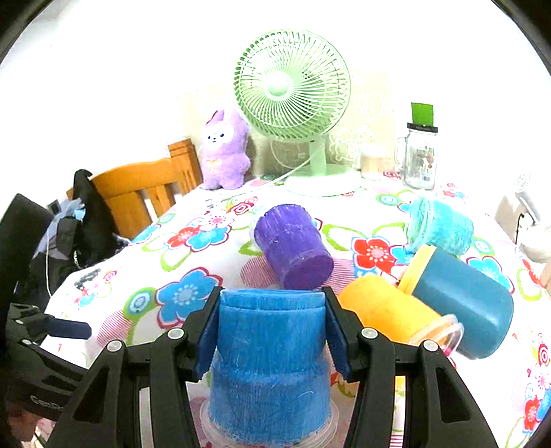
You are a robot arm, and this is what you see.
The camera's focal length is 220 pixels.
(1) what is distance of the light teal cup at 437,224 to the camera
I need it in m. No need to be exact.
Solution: 0.18 m.
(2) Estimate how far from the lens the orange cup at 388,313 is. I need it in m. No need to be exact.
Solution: 0.10 m.
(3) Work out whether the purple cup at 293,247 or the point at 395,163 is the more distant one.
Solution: The point at 395,163.
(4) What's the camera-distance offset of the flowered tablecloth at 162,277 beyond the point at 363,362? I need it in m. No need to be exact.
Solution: 0.20 m.
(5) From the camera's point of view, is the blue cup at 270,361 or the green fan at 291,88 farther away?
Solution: The green fan.
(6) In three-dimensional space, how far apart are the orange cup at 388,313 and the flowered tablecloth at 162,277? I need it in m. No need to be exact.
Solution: 0.27 m.
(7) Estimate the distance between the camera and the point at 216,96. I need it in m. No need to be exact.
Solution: 0.51 m.
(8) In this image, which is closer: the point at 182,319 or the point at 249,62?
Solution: The point at 182,319.
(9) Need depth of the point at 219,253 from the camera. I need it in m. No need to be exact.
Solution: 0.29 m.
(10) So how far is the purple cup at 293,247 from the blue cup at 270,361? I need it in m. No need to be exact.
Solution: 0.12 m.
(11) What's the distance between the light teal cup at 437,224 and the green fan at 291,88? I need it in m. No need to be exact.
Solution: 0.28 m.
